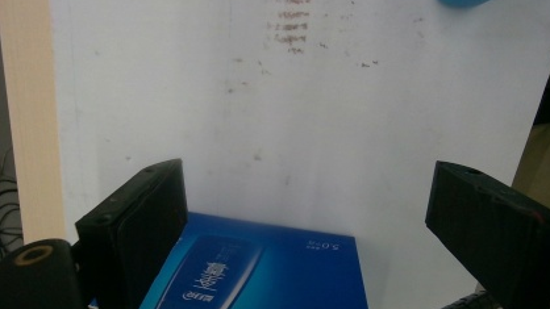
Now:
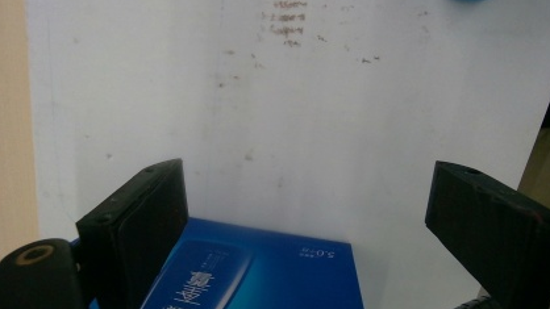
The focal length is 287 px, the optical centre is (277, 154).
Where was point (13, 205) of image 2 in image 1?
[42, 205]
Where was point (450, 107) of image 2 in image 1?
[446, 106]
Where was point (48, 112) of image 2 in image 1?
[72, 119]
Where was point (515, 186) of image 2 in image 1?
[510, 182]
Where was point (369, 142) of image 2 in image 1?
[369, 141]
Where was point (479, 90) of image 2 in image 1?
[473, 90]
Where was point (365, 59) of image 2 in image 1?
[364, 64]
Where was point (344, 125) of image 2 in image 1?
[345, 126]
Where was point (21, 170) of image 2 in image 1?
[48, 172]
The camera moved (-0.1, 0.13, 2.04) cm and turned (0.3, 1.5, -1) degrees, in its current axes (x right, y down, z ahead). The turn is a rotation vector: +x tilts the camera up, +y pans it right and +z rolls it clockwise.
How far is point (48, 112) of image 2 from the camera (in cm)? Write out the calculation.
In image 1: (72, 119)
Lens distortion: small
Corrected for the turn = (72, 119) rotated by (-0.3, -1.5, 1) degrees = (61, 116)
Disparity in x = 61 - 48 = 13 px
Pixels from centre = 61 - 277 = -216 px
Depth = (focal length * move right - pixels from centre * move ahead) / disparity = (287 * (-0.1) - (-216) * 2.04) / 13 = (-28.7 - (-440.64)) / 13 = 411.94 / 13 = 31.7 cm
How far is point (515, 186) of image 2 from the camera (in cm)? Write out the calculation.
In image 1: (510, 182)
Lens distortion: small
Corrected for the turn = (510, 182) rotated by (-0.3, -1.5, 1) degrees = (497, 187)
Disparity in x = 497 - 515 = -18 px
Pixels from centre = 497 - 277 = 220 px
Depth = (focal length * move right - pixels from centre * move ahead) / disparity = (287 * (-0.1) - 220 * 2.04) / (-18) = (-28.7 - 448.8) / (-18) = -477.5 / (-18) = 26.5 cm
